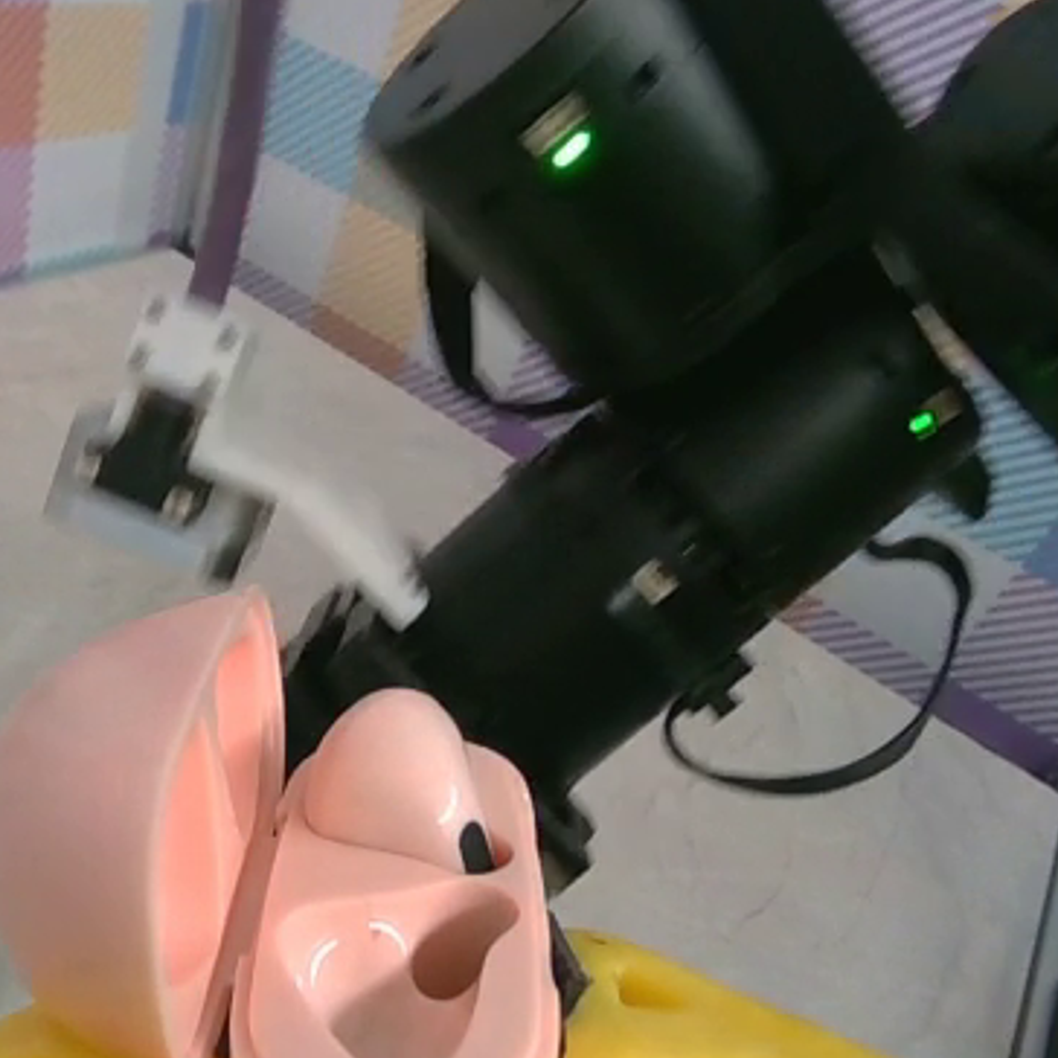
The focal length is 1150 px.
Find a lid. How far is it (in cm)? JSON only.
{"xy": [129, 783], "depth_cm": 6.3}
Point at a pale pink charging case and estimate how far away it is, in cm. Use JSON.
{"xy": [167, 899], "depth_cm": 6.3}
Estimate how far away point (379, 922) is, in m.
0.076
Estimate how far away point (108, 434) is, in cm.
21.1
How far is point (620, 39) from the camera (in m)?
0.161
